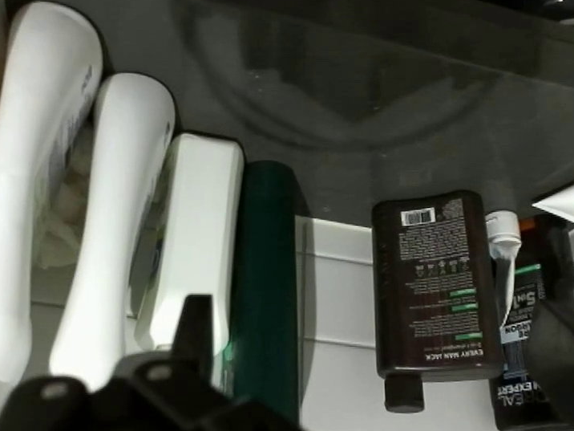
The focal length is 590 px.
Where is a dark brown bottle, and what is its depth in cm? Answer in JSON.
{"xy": [432, 298], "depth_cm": 41.9}
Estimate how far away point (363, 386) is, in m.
0.452
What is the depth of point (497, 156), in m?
0.404
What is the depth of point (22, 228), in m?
0.251
